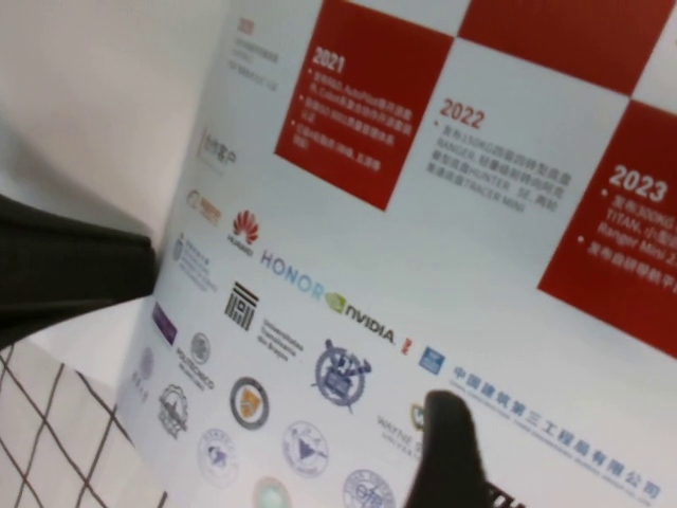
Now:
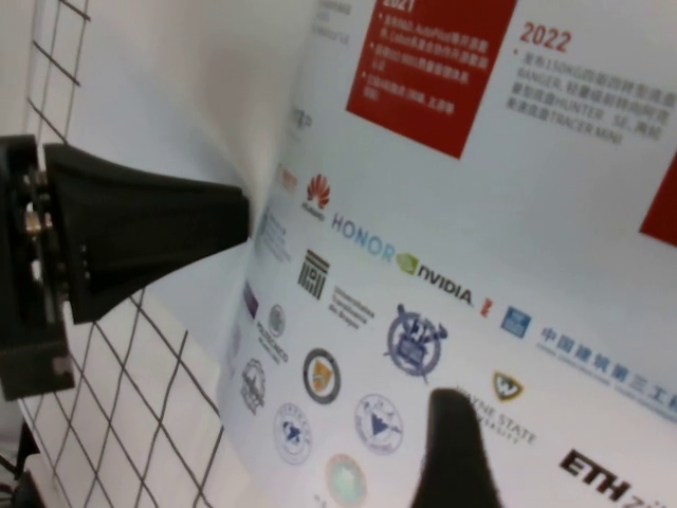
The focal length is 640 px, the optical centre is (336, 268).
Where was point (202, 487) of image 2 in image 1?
[86, 480]
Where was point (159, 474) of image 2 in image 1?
[40, 471]
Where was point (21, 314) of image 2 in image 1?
moved
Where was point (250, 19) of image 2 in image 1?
[146, 27]
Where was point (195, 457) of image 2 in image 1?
[79, 451]
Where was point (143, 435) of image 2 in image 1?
[23, 433]
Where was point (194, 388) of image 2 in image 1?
[79, 383]
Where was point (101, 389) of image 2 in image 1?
out of view
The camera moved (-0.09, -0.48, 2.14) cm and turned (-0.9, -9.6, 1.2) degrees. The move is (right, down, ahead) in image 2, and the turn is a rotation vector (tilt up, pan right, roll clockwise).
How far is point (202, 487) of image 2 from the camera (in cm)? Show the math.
Match in image 1: (86, 480)
Lens distortion: small
With the camera's turn undone = (86, 480) rotated by (0.9, 9.6, -1.2) degrees = (208, 463)
Shift in y = 463 - 487 = -24 px
Pixels from centre = 463 - 268 = 195 px
Depth = (focal length * move down - pixels from centre * move ahead) / shift = (640 * (-0.48) - 195 * 2.14) / (-24) = (-307.2 - 417.3) / (-24) = -724.5 / (-24) = 30.2 cm
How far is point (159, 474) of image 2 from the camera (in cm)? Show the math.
Match in image 1: (40, 471)
Lens distortion: small
With the camera's turn undone = (40, 471) rotated by (0.9, 9.6, -1.2) degrees = (167, 453)
Shift in y = 453 - 474 = -21 px
Pixels from centre = 453 - 268 = 185 px
Depth = (focal length * move down - pixels from centre * move ahead) / shift = (640 * (-0.48) - 185 * 2.14) / (-21) = (-307.2 - 395.9) / (-21) = -703.1 / (-21) = 33.5 cm
